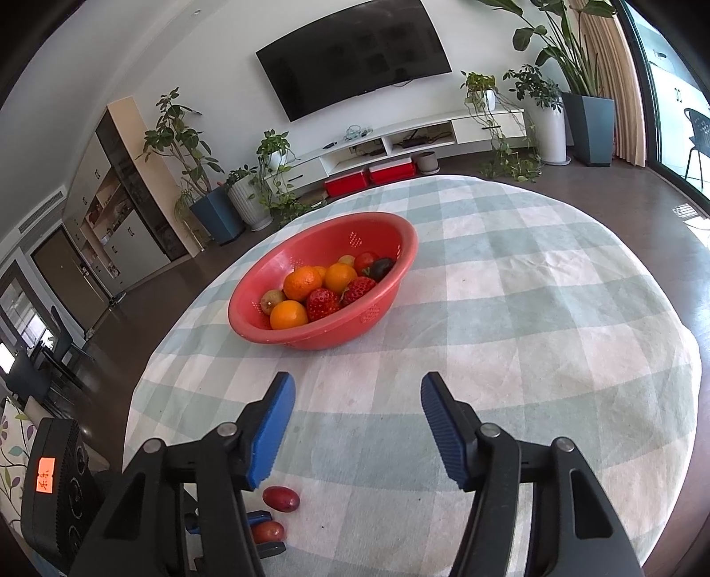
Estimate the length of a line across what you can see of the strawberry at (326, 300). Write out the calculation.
Real size ≈ 3.1 cm
Edges: (306, 308), (338, 297)
Apparent size = √((338 - 306)² + (308 - 297)²) = 34 px
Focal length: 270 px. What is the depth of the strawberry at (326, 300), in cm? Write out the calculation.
Distance from the camera = focal length · real size / apparent size = 270 · 3.1 / 34 = 24.6 cm
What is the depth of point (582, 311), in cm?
16.2
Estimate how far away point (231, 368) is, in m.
0.275
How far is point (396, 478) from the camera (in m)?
0.140
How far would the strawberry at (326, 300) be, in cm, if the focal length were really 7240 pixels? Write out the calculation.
Distance from the camera = focal length · real size / apparent size = 7240 · 3.1 / 34 = 660.1 cm
